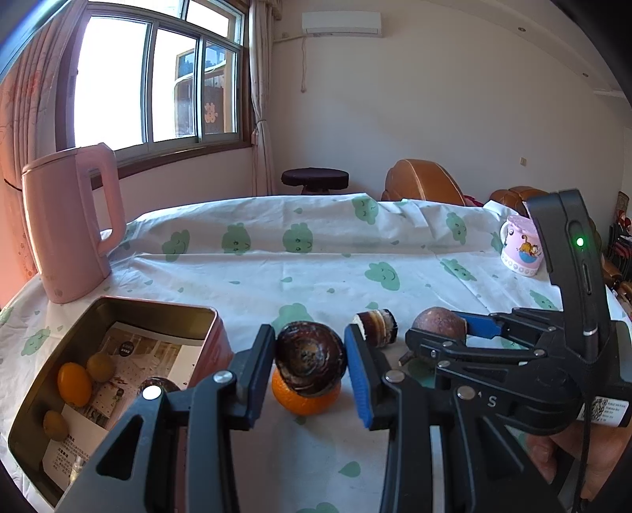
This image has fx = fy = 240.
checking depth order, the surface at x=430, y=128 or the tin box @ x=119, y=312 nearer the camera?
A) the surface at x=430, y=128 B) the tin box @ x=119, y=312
B) the tin box @ x=119, y=312

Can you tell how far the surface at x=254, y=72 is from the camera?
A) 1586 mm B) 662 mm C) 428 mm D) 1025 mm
A) 1586 mm

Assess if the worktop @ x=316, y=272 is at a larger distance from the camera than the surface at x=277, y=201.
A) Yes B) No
B) No

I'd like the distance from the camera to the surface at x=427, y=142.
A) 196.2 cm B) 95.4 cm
A) 196.2 cm

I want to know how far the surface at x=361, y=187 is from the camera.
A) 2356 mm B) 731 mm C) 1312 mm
A) 2356 mm

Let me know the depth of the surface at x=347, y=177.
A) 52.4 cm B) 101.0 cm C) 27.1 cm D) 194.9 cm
D) 194.9 cm

